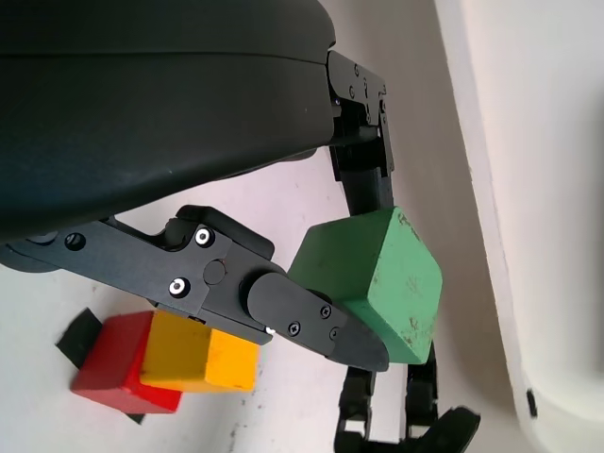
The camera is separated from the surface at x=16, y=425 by 0.193 meters.
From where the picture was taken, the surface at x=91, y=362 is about 0.226 meters away.
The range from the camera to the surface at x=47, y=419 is 0.206 meters.
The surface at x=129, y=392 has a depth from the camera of 0.207 meters.
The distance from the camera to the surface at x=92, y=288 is 0.240 meters.
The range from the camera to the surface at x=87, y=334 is 0.233 meters.
